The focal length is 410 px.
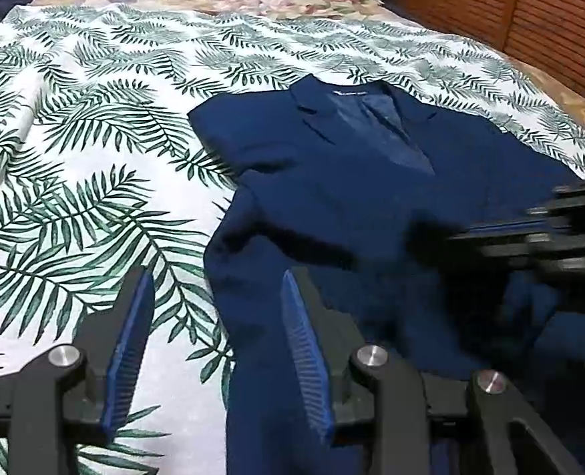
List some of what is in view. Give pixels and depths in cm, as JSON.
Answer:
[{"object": "dark blue suit jacket", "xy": [358, 195], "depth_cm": 32.0}, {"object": "leaf-print bedspread", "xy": [39, 157], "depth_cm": 31.4}]

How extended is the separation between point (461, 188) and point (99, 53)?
0.56 metres

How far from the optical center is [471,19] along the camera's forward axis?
46.73 inches

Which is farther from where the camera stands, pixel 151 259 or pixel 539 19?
pixel 539 19

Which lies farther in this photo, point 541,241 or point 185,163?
point 185,163

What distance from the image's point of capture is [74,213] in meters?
0.27

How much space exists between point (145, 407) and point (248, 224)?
139mm

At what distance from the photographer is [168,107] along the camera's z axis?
1.426 feet

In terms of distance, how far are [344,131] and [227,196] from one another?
193mm

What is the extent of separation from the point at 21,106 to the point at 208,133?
20.2 cm

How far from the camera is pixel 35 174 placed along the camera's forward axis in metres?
0.30

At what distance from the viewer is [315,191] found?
0.30 metres

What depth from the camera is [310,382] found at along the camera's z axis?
8.3 centimetres

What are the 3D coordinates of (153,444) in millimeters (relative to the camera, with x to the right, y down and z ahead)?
(-54, 90, 151)

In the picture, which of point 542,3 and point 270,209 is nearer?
point 270,209

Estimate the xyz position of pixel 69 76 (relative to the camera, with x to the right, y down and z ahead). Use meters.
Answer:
(-0.298, -0.213, 0.463)

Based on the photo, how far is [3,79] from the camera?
1.371ft

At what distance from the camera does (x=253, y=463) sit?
0.14 metres
